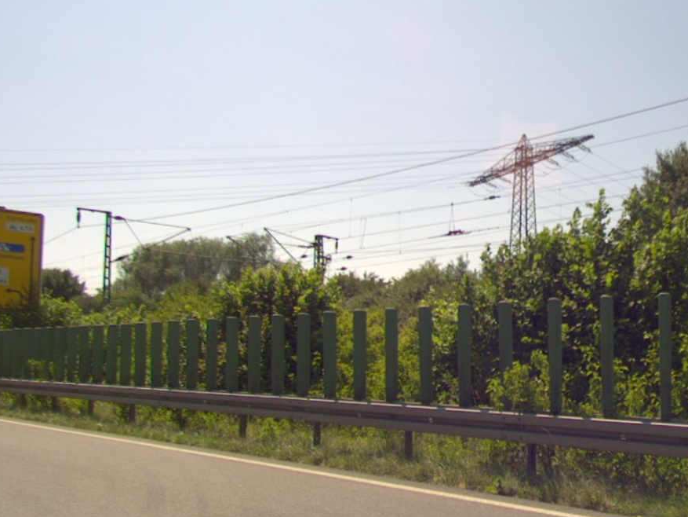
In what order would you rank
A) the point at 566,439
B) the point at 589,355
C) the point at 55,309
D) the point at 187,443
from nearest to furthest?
the point at 566,439, the point at 589,355, the point at 187,443, the point at 55,309

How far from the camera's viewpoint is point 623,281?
11.6 m

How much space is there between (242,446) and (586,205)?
6.56 m

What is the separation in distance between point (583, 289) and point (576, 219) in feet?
5.61

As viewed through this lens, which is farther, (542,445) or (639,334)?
(639,334)

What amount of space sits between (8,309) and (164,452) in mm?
18116

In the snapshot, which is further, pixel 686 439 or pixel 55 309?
pixel 55 309

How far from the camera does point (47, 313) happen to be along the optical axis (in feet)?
91.4

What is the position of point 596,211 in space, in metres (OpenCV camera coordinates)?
(4.15, -0.77, 12.47)

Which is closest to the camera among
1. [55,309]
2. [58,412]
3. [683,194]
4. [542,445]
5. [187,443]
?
[542,445]

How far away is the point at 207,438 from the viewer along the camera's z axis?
12.3 m

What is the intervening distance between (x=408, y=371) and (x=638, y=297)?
4689mm

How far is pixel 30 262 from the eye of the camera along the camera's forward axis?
92.4 feet

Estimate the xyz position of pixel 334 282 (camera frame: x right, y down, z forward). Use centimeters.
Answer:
(-16, 58, 1919)

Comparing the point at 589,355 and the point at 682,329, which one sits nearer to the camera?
the point at 682,329

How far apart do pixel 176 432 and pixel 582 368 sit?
22.4 ft

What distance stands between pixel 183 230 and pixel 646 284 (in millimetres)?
35680

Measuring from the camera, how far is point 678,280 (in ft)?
36.3

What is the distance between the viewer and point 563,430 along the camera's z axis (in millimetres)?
7591

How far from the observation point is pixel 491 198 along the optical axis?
29.9m

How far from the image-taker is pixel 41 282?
28.2m

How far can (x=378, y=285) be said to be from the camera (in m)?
66.3

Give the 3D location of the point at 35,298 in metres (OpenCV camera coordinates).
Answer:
(-9.98, 1.36, 28.10)
